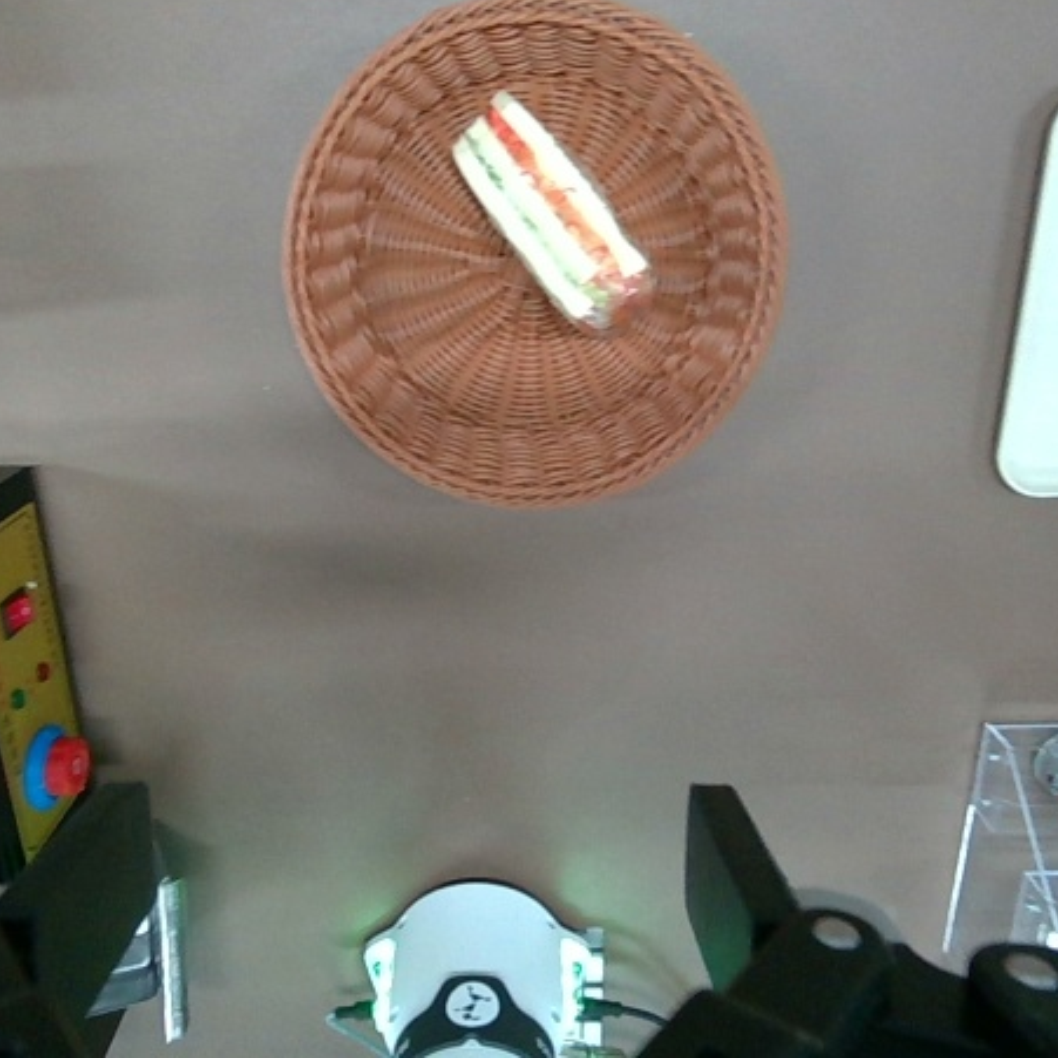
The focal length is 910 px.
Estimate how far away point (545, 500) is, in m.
0.58
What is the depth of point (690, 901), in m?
0.14
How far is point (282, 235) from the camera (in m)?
0.58
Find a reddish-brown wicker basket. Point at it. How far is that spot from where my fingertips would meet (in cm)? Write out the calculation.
Where the fingertips would meet: at (427, 798), depth: about 16.3 cm
Reddish-brown wicker basket: at (432, 341), depth: about 59.0 cm
Forward = object depth - fingertip depth = 59.0 - 16.3 = 42.7 cm
Right of the fingertips: about -2.8 cm
Down from the fingertips: about -16.0 cm
Straight-line distance = sqrt(forward^2 + right^2 + down^2) = sqrt(42.7^2 + (-2.8)^2 + (-16.0)^2) = 45.7 cm
